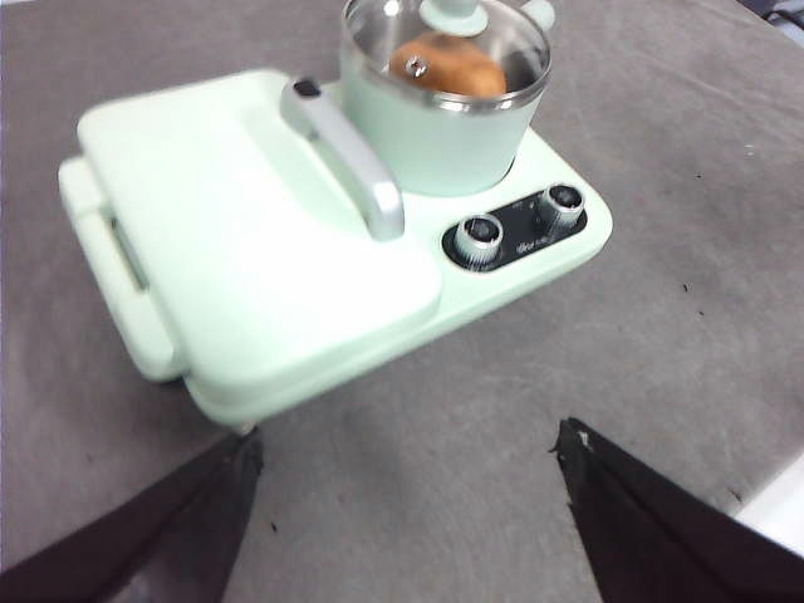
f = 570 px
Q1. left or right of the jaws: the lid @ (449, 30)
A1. right

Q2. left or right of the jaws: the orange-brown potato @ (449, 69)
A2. right

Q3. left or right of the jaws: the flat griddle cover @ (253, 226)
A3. left

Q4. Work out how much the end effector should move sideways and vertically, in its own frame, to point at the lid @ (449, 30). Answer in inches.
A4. right: 1.0 inches, up: 4.3 inches

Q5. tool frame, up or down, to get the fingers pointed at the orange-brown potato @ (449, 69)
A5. up

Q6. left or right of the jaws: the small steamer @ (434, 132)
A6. right

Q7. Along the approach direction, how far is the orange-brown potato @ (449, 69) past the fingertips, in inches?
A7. 13.6 inches

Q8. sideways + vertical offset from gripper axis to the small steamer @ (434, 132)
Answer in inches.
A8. right: 0.6 inches, up: 1.7 inches

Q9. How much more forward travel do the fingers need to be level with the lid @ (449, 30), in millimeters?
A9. 355 millimeters

